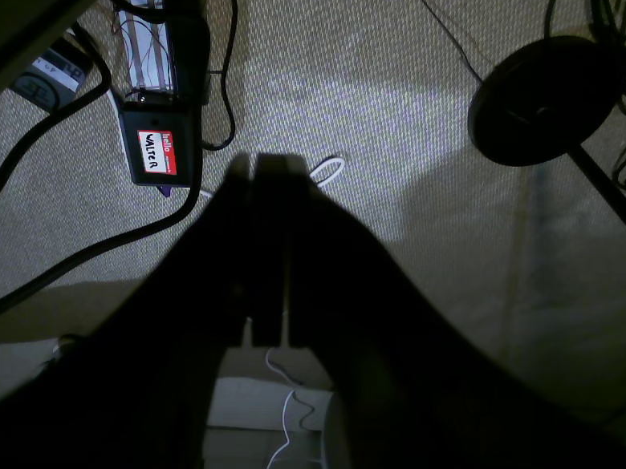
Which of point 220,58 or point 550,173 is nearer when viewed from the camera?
point 220,58

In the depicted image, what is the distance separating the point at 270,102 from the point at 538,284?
770 mm

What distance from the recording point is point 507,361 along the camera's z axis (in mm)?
1313

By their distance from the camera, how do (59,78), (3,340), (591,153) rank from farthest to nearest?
1. (3,340)
2. (591,153)
3. (59,78)

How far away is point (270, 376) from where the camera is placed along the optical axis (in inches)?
50.24

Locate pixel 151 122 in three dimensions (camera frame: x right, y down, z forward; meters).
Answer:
(-0.227, -0.157, 0.597)

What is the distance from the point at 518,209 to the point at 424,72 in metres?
0.375

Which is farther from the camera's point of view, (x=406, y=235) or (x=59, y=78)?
(x=406, y=235)

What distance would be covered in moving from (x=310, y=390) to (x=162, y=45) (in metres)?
1.111

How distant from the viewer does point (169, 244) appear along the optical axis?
0.886m

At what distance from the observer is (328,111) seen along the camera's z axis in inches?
28.05

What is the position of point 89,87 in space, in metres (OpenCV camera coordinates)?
(-0.339, -0.223, 0.636)

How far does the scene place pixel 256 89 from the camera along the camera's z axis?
0.673 meters

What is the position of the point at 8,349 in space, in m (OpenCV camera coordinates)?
(-0.811, 0.308, 1.107)

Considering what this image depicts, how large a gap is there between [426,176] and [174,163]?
450mm

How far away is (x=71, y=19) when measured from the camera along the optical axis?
280 mm

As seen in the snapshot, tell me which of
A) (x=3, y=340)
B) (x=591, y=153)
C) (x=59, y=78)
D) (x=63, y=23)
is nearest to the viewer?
(x=63, y=23)

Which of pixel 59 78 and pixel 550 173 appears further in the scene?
pixel 550 173

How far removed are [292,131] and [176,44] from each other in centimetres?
24.0

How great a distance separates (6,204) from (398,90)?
73.1 cm

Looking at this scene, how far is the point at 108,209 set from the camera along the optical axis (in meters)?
0.807

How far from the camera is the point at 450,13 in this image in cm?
62.6

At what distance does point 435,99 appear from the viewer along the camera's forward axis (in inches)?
28.24
